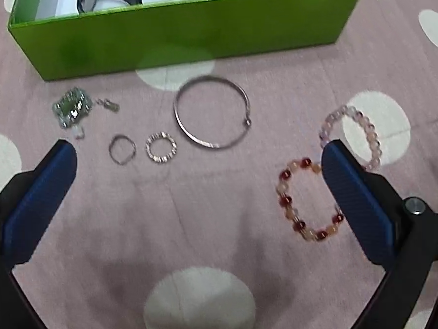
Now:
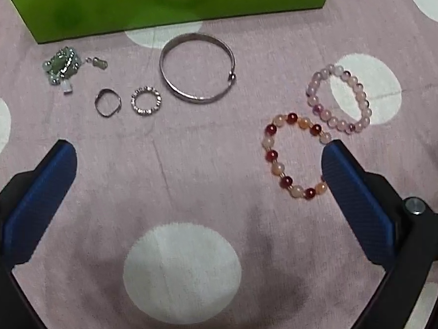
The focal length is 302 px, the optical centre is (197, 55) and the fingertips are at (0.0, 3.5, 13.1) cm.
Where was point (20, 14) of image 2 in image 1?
[25, 53]
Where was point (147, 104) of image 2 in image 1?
[162, 151]
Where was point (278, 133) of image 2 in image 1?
[292, 178]
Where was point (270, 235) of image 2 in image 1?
[283, 274]
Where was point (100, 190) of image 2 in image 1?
[117, 236]
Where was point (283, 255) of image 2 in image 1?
[295, 290]
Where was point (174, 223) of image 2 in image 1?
[192, 267]
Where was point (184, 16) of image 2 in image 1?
[196, 55]
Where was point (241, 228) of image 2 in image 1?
[255, 269]
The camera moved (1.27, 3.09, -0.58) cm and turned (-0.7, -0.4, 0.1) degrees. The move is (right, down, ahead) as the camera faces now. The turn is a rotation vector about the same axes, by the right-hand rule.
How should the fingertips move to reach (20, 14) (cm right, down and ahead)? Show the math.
Match in image 1: (25, 53)
Lens distortion: too large to triangulate
Depth by eye ≈ 21.7 cm
Right of the camera ≈ -14.6 cm
Down from the camera ≈ -3.4 cm
Offset = (right, down, depth) − fingertips = (-14.6, -3.4, 21.7) − (0.0, 3.5, 13.1) = (-14.6, -6.9, 8.6) cm
Would closing now pinch that exact spot? no
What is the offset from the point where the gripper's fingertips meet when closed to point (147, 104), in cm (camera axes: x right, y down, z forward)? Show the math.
Match in image 1: (162, 151)
Lens distortion: small
With the camera's turn undone = (162, 151) rotated by (0.7, 0.4, -0.1) degrees = (164, 147)
Shift in y = 147 − 104 = 43 px
Pixels from centre = 147 − 55 = 92 px
Depth = (focal length × move down − pixels from centre × move ahead) / shift = (302 × 3.09 − 92 × (-0.58)) / 43 = (933.18 − (-53.36)) / 43 = 986.54 / 43 = 22.9 cm
Right of the camera = (x − centre x) × depth / focal length = (147 − 197) × 22.9 / 302 = -3.8 cm
Down from the camera = (y − centre y) × depth / focal length = (104 − 55) × 22.9 / 302 = 3.7 cm
Offset = (right, down, depth) − fingertips = (-3.8, 3.7, 22.9) − (0.0, 3.5, 13.1) = (-3.8, 0.2, 9.8) cm
Would closing now pinch that exact spot? no
